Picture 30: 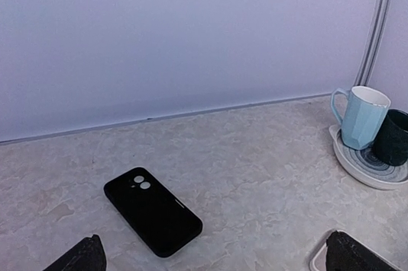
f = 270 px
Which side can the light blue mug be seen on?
right
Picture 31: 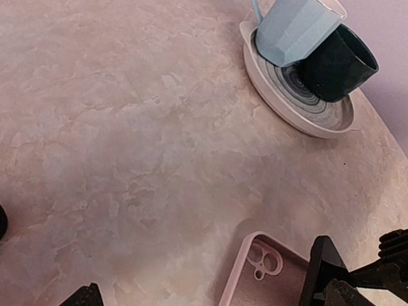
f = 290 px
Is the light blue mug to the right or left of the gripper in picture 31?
right
